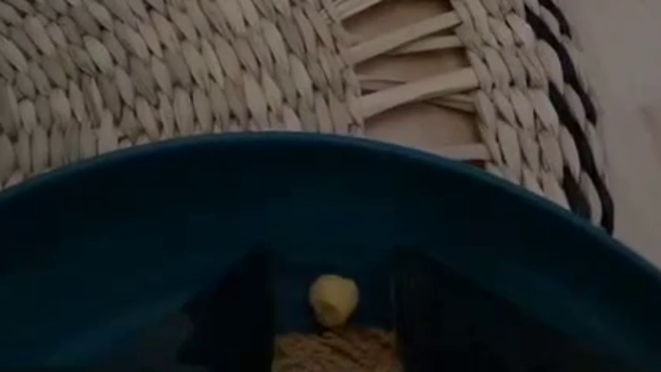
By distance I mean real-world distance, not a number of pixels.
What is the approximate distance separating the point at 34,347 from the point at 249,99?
0.072m

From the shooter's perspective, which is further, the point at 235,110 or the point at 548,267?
the point at 235,110

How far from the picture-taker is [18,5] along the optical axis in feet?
0.416

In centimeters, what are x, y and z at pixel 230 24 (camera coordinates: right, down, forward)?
(-2.6, -4.3, 13.4)

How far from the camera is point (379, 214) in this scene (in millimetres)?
101

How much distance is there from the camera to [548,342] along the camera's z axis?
0.221 feet

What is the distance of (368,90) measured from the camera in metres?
0.134

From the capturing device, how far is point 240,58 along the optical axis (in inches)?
5.17

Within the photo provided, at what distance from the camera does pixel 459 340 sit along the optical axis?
7.4 centimetres

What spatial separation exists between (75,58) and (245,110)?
1.76 inches

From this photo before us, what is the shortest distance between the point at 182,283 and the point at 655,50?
14.5 centimetres

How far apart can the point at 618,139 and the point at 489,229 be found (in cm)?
6.6

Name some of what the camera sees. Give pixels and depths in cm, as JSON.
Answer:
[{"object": "yellow crumb", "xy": [334, 297], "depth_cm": 10.0}]

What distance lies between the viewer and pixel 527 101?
13.9 centimetres

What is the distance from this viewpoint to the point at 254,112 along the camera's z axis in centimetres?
12.7

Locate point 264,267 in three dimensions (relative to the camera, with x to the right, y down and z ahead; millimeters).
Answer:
(-13, 15, 96)

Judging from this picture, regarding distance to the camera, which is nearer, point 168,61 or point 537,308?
point 537,308
